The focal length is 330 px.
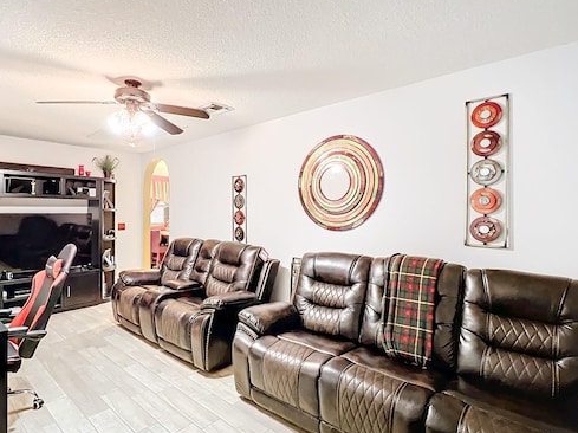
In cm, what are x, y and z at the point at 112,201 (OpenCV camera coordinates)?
(-295, -24, 530)

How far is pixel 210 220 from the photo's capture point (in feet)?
14.9

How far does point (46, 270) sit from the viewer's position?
2.52 metres

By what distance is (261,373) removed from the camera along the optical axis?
235 cm

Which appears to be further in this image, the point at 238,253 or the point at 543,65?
the point at 238,253

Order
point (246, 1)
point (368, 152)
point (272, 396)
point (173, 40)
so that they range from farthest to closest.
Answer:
point (368, 152), point (272, 396), point (173, 40), point (246, 1)

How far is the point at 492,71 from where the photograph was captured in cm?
247

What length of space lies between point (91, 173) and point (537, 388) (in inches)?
229

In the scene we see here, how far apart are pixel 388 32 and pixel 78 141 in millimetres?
4562

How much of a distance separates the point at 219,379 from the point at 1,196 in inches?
146

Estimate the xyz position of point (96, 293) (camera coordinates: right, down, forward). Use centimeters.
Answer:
(-295, 118, 482)

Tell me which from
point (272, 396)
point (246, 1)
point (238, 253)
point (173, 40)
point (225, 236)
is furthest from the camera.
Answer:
point (225, 236)

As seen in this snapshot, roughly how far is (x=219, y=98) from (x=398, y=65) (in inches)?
61.6

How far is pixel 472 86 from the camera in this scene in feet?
8.36

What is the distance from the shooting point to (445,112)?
266 cm

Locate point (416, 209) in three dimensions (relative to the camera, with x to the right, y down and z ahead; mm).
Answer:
(1035, -51, 2810)

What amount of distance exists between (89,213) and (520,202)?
5351mm

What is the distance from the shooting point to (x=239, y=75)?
99.8 inches

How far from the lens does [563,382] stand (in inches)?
72.0

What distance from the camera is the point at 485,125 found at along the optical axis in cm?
249

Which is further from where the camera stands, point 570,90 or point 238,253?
point 238,253

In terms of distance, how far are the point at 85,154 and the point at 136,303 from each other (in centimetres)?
292
